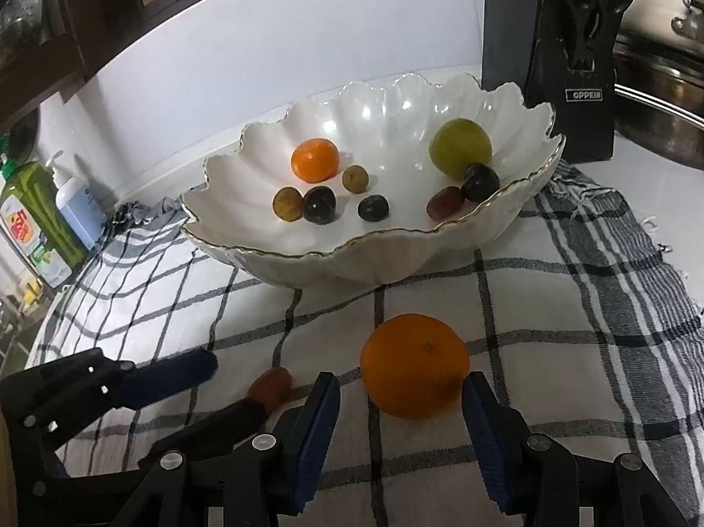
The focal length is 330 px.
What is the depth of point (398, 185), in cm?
25.8
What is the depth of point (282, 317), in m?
0.20
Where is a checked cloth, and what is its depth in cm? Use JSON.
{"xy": [609, 351], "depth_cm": 14.2}
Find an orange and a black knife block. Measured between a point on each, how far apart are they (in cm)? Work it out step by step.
Orange: at (415, 373), depth ≈ 12.6 cm
Black knife block: at (566, 59), depth ≈ 19.3 cm
Difference in the image plane ≈ 25.8 cm
Depth difference = 19.3 − 12.6 = 6.7 cm
Straight-line distance = √(difference in the image plane² + depth difference²) = √(25.8² + 6.7²) = 26.7 cm
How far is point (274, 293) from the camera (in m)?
0.21
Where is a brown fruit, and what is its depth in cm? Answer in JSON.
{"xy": [272, 384], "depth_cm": 15.5}
